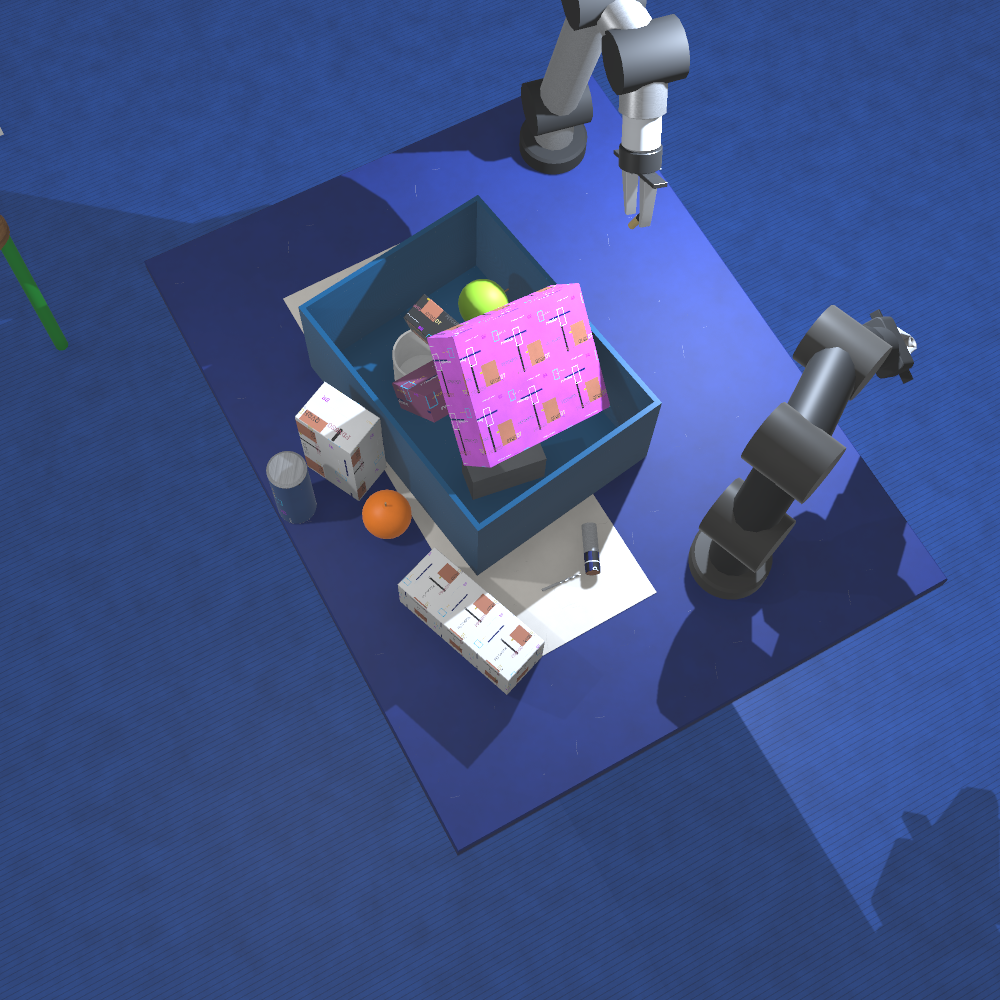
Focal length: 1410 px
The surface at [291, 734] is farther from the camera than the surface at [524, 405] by 3.2 feet.
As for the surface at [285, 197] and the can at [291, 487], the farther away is the surface at [285, 197].
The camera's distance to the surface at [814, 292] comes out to 10.4 feet.
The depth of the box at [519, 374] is 5.9 feet.
